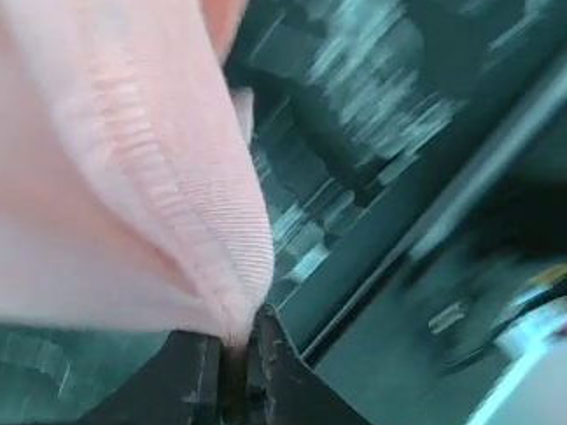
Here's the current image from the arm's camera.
The distance from the camera to the spot at (445, 130) is 442 millimetres.
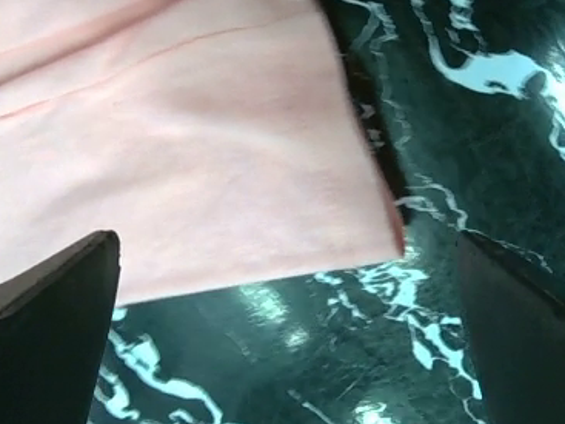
The distance from the camera to the spot at (397, 372) is 271 millimetres.
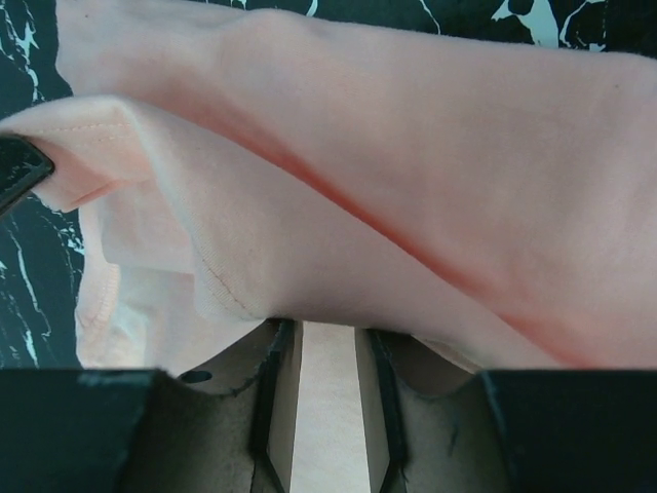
The distance from the camera to the spot at (454, 119) is 116 millimetres.
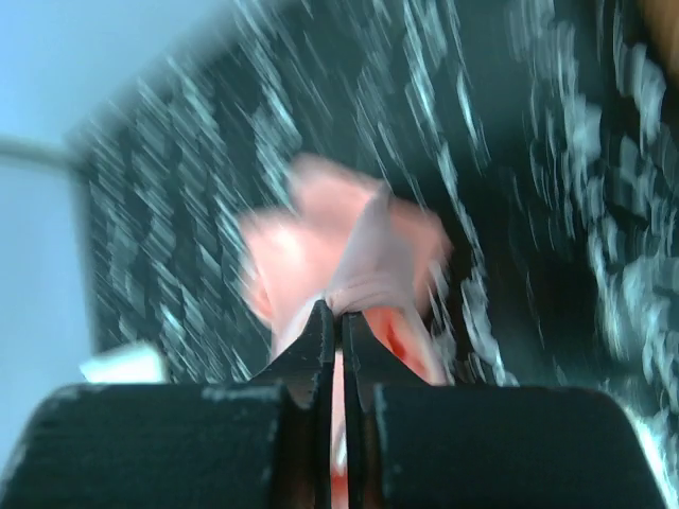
The distance from the camera to the spot at (350, 91) is 480 millimetres.
